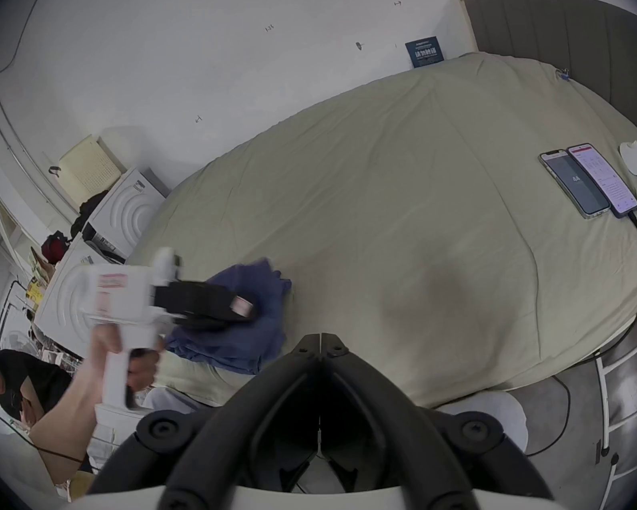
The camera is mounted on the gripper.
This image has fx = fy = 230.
Comparing pixel (154, 324) with pixel (395, 108), the nearer to the camera is pixel (154, 324).
As the crow flies, pixel (393, 373) to pixel (362, 186) is twelve inches.
The segment joining pixel (357, 207) and pixel (154, 324) has a length of thirteen inches.
From the lens, pixel (163, 138) is about forty-seven inches away.
